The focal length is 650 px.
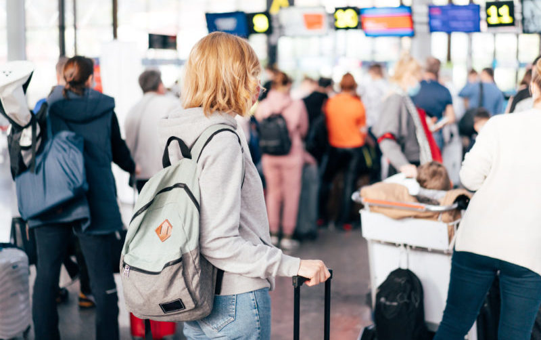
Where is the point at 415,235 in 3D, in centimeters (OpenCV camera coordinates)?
(78, 35, 350)

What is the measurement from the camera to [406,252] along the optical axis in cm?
364

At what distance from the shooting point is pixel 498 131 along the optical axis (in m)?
2.48

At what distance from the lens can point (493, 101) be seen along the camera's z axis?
9.85 m

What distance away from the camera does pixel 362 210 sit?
12.0 ft

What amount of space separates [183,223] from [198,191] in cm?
9

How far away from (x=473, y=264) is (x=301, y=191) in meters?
4.37

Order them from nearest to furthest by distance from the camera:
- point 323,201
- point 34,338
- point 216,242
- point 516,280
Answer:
1. point 216,242
2. point 516,280
3. point 34,338
4. point 323,201

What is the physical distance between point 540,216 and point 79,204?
217 centimetres

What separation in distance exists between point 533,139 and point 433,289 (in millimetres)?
1411

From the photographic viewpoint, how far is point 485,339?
3488mm

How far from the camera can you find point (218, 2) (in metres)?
23.7

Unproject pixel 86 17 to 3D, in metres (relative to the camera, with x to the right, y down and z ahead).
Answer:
(-5.93, -4.91, 21.06)

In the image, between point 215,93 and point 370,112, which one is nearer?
point 215,93

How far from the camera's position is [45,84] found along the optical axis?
18094mm

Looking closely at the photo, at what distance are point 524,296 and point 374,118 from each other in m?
6.11

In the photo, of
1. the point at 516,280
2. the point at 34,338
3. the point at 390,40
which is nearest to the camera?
the point at 516,280

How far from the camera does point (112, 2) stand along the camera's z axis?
13938 mm

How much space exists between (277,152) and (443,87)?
165cm

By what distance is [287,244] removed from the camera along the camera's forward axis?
6480 mm

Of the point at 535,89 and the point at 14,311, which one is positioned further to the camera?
the point at 14,311

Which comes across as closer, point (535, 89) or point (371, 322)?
point (535, 89)

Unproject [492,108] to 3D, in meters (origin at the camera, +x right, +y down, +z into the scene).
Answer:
(3.34, -0.93, 9.84)
